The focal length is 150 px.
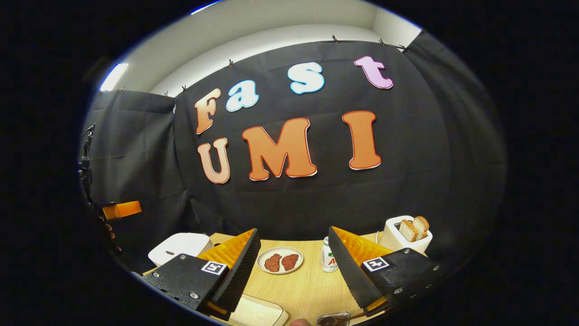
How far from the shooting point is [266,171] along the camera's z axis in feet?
2.394

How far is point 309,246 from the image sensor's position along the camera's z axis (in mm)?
595

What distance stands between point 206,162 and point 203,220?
1.680 feet

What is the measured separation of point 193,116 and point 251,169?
2.134ft

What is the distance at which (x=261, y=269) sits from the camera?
44.6cm

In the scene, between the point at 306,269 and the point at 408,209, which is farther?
the point at 408,209

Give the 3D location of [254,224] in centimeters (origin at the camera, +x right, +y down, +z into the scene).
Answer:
(-22.0, 40.2, 78.2)

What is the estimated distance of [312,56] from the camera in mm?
617

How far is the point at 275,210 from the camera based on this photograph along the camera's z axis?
74.3 centimetres

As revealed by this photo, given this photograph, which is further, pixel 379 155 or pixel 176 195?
pixel 176 195

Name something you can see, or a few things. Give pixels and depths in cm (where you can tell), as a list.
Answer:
- rice cooker (179,248)
- wooden table (307,283)
- cream board (258,315)
- small clear chopstick holder (332,320)
- small bottle (326,260): 37.0 cm
- brown wooden spoon (355,315)

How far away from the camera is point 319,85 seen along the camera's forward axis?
2.076ft

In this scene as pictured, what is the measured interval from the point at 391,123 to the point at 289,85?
0.570 meters

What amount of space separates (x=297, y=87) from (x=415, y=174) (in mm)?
808

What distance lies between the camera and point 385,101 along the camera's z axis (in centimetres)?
56.0

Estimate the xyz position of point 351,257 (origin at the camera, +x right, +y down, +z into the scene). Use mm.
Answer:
(45, 78, 80)

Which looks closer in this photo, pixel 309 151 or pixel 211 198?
pixel 309 151

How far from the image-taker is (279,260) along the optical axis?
498 millimetres
